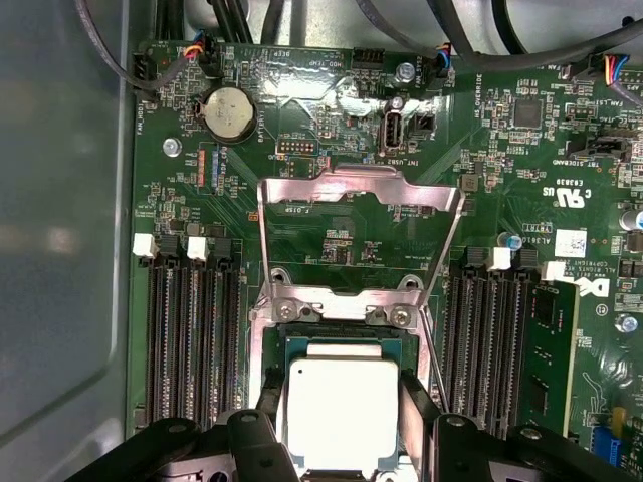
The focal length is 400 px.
Query: Is pixel (492,448) or pixel (597,25) the nearer one? Return JSON.
Result: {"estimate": "pixel (492,448)"}
Query: Estimate the true distance between the cpu at (342,407) and pixel (141,18). [cm] Return JSON.
Result: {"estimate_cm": 17.8}
Query: does the camera sit more than 24 centimetres from the motherboard at (332,111)
Return JSON.
Result: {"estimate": false}
Query: What is the distance between the camera and pixel (141,18)? [cm] Return JSON.
Result: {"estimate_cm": 16.6}
